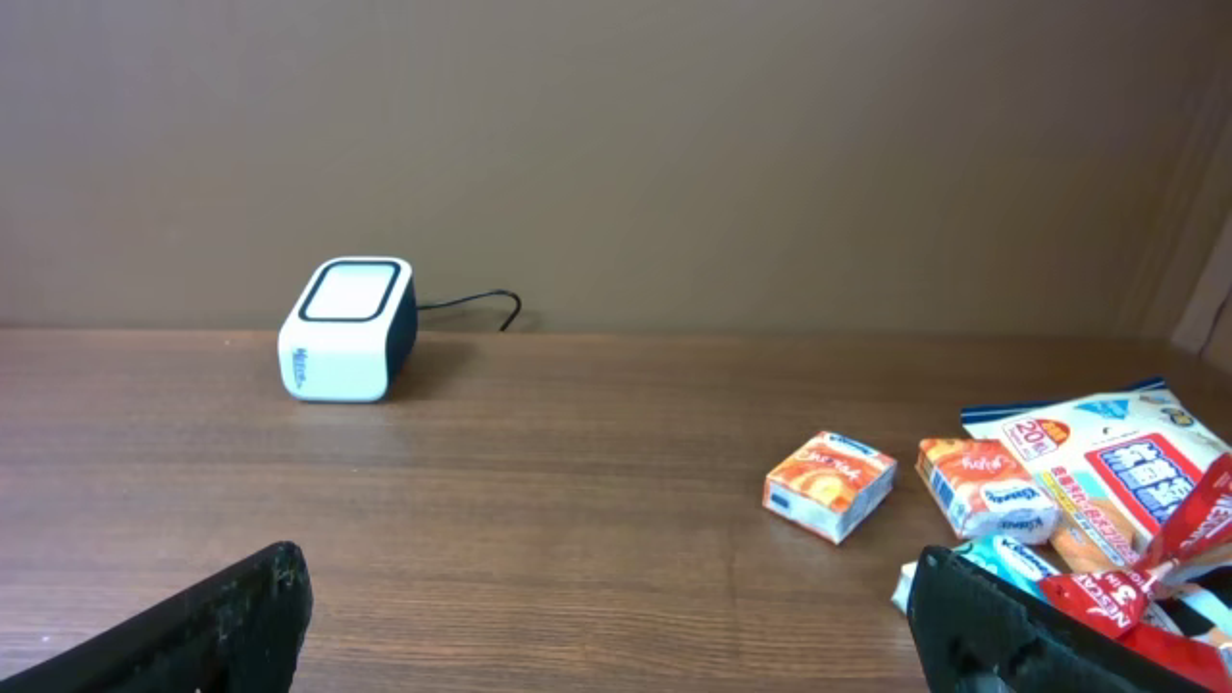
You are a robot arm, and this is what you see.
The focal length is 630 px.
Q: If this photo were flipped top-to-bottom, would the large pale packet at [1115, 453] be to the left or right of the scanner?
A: right
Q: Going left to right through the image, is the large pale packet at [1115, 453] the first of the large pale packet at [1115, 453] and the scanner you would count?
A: no
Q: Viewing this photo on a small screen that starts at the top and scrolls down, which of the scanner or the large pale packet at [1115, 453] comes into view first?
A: the scanner
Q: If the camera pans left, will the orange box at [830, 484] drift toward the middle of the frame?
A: no
